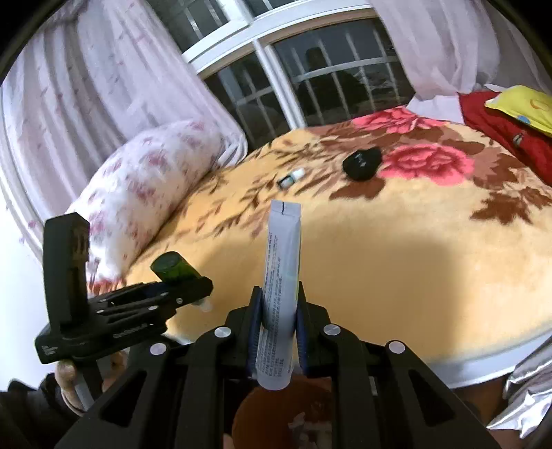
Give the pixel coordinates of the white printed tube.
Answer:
[281, 276]
